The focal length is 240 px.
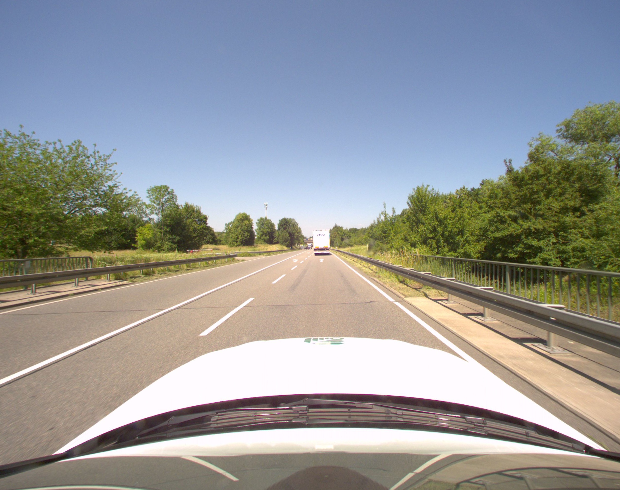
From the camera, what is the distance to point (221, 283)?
10.4 metres

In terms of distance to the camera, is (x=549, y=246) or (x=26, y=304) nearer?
(x=26, y=304)

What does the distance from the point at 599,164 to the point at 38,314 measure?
109 feet

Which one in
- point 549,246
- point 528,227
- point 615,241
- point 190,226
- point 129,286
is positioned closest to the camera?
point 129,286

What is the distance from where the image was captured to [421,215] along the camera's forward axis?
54.8 ft

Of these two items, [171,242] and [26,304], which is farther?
[171,242]

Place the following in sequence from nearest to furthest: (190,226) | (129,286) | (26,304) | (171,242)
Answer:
(26,304), (129,286), (171,242), (190,226)

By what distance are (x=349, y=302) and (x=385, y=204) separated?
71.2ft

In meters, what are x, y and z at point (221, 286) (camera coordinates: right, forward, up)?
(-3.38, 9.55, -1.58)

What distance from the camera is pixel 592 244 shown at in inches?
471

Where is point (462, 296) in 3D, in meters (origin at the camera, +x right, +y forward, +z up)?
(3.03, 4.72, -1.01)

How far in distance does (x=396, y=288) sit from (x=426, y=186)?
11592mm

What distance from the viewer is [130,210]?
18.7 metres

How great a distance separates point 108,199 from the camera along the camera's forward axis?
17.7 metres

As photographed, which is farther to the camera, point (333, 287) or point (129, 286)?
point (129, 286)

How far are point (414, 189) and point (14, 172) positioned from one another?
72.5 ft

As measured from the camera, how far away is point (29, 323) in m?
5.33

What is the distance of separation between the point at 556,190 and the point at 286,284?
60.7ft

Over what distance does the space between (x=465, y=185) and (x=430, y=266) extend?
40.0 m

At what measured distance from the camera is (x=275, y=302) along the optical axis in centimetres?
658

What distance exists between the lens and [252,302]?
6665 mm

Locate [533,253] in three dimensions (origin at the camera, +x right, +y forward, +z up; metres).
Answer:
(14.56, 15.28, -0.53)

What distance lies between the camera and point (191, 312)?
5.81 metres
